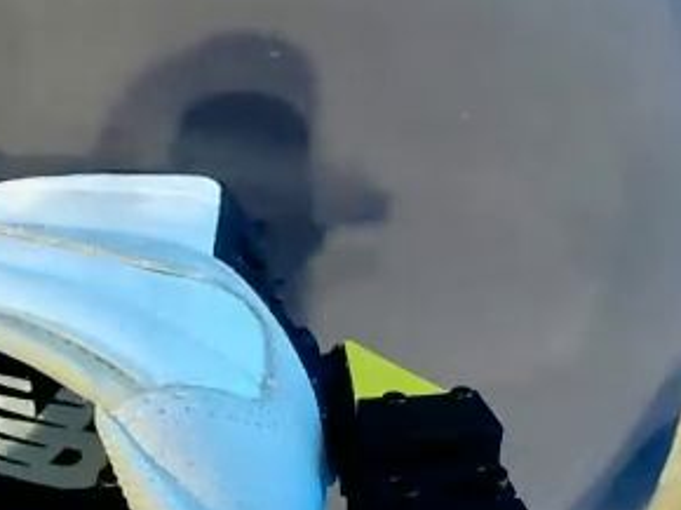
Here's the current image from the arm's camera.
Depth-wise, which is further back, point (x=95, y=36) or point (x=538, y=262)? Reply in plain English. Point (x=538, y=262) is the farther one.
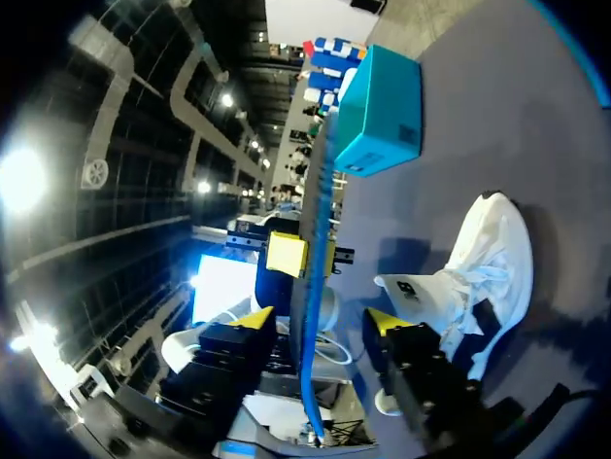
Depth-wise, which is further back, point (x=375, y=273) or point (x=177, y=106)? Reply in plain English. Point (x=177, y=106) is the farther one.
